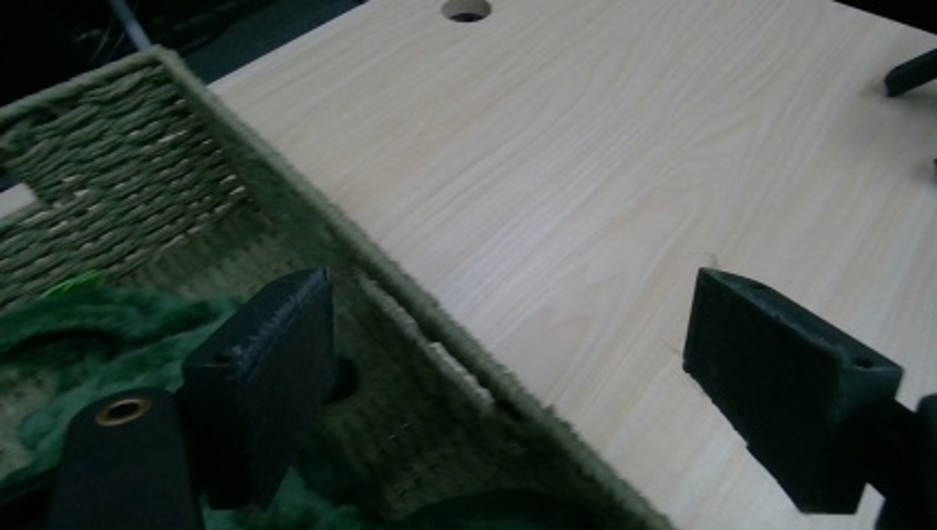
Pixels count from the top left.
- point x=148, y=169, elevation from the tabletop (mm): 64
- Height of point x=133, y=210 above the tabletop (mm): 45
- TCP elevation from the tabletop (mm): 154
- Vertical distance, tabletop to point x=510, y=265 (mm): 0
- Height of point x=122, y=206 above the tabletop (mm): 50
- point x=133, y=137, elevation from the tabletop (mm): 84
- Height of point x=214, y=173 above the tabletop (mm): 43
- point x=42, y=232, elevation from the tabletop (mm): 57
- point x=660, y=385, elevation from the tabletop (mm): 0
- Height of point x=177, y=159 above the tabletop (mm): 62
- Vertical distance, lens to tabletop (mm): 251
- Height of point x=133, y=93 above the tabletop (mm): 104
